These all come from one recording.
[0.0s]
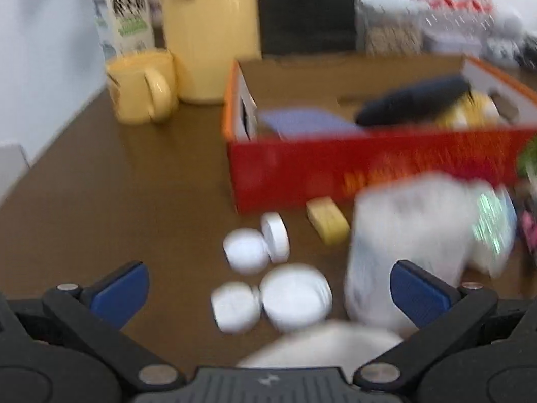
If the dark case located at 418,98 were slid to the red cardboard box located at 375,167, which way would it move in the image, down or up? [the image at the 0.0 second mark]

Down

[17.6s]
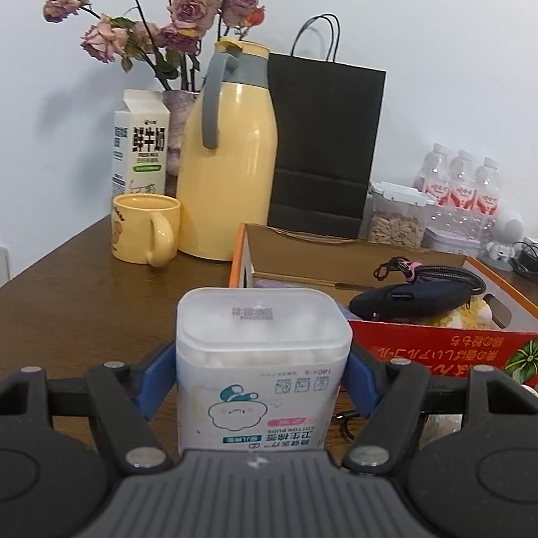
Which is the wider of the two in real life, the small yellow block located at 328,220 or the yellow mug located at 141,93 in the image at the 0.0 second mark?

The yellow mug

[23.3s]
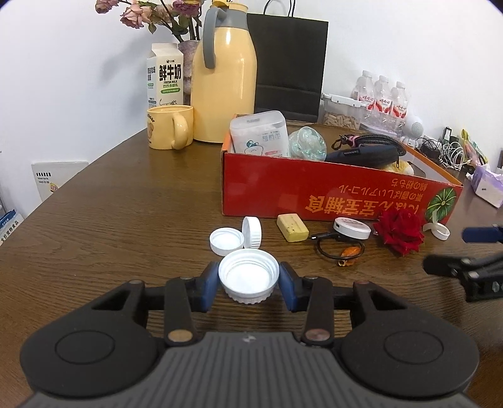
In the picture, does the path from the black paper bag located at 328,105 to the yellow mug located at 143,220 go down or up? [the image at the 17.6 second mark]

Down

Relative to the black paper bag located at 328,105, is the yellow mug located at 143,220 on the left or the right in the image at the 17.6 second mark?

Left

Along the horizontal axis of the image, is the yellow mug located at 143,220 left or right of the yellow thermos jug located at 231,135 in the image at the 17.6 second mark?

Left

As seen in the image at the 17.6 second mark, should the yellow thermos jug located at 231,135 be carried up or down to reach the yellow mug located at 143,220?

Down

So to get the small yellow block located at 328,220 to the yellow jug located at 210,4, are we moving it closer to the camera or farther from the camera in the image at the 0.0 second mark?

Farther

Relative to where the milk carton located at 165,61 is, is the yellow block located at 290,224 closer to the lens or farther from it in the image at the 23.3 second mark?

Closer

